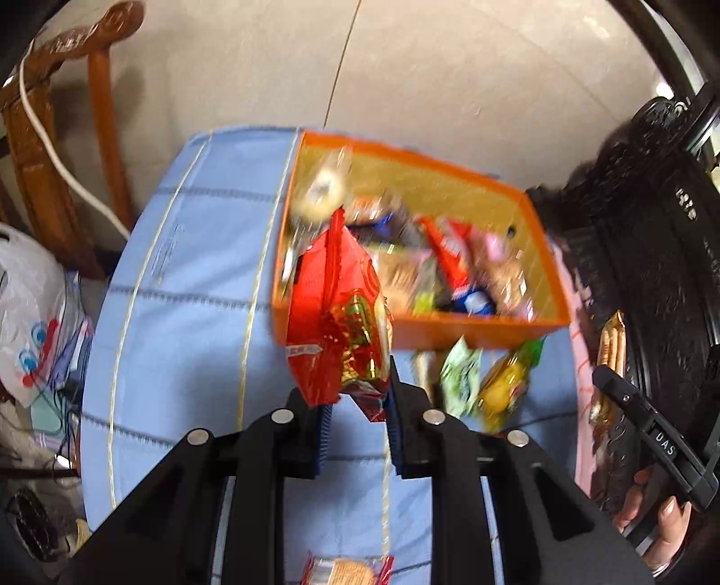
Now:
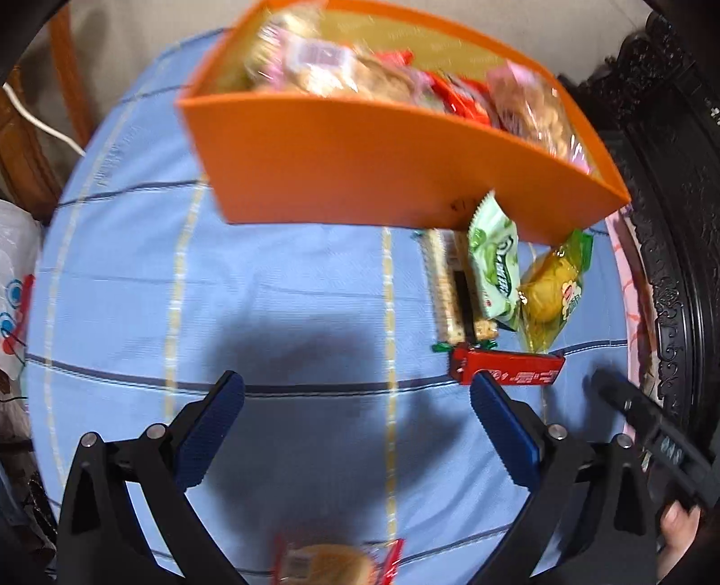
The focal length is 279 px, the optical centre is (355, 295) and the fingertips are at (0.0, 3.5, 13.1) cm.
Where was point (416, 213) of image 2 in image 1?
[411, 346]
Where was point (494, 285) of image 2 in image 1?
[458, 395]
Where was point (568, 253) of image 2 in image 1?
[519, 359]
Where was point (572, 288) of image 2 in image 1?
[520, 386]
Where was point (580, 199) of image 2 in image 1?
[527, 330]
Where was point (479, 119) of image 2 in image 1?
[460, 275]
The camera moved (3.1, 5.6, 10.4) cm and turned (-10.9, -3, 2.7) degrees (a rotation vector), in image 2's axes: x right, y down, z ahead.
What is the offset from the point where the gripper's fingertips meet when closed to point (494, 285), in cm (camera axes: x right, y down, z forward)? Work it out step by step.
In image 1: (458, 395)
Lens distortion: too large to triangulate
Estimated depth ≈ 17.4 cm
Right of the camera ≈ 9.6 cm
Down from the camera ≈ -0.7 cm
From the fingertips = (right, down, depth) - fingertips = (9.6, -0.7, 17.4) - (0.0, 3.5, 13.1) = (9.6, -4.2, 4.3) cm
Would the fingertips close on that exact spot? no
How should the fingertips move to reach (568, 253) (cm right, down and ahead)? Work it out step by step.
In image 1: (519, 359)
Lens distortion: too large to triangulate
Estimated depth ≈ 21.6 cm
Right of the camera ≈ 21.3 cm
Down from the camera ≈ -4.2 cm
From the fingertips = (right, down, depth) - fingertips = (21.3, -4.2, 21.6) - (0.0, 3.5, 13.1) = (21.3, -7.7, 8.5) cm
Would the fingertips close on that exact spot? no
